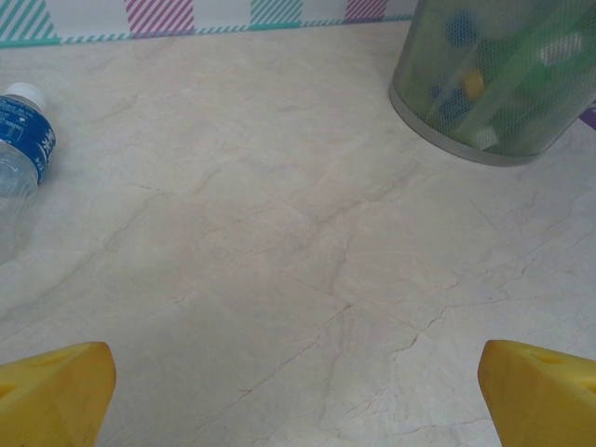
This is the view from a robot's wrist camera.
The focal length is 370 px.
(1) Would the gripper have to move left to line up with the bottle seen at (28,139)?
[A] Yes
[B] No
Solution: [A]
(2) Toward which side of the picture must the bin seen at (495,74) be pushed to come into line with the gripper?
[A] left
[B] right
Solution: [A]
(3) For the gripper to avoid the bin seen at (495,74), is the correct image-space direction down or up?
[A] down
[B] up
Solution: [A]
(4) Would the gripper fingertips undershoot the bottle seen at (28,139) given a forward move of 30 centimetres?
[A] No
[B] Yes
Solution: [A]
